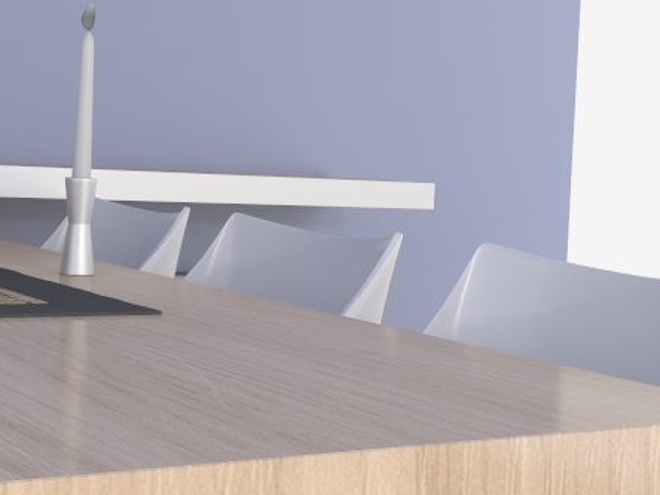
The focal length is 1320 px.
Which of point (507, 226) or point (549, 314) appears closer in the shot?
point (549, 314)

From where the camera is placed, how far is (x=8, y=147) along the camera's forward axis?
302cm

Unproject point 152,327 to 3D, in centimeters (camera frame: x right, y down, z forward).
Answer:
(-16, 7, 120)

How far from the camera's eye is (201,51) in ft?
10.8

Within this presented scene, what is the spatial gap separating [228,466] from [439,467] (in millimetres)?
141

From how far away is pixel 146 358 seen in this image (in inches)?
40.1

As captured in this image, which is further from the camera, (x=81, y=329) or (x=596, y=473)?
(x=81, y=329)

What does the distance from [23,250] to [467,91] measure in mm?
2001

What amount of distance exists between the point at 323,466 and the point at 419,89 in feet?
9.87

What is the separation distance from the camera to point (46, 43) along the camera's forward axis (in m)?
3.05

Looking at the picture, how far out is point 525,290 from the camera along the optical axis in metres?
1.52

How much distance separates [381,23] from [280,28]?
1.07 ft

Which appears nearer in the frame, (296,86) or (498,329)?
(498,329)

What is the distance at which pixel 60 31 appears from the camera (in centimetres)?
307

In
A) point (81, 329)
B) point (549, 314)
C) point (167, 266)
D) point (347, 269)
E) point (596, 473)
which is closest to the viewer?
point (596, 473)

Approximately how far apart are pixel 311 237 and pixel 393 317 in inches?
68.8

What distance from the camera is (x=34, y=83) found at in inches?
120

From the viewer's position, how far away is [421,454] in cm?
76

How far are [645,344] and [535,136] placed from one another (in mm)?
2563

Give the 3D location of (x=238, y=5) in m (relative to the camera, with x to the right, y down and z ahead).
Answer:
(-0.23, -0.62, 3.33)

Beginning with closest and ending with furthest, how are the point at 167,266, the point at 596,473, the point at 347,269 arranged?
the point at 596,473 < the point at 347,269 < the point at 167,266

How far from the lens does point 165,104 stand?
324 centimetres

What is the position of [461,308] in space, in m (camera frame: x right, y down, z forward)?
(0.15, 0.07, 1.54)
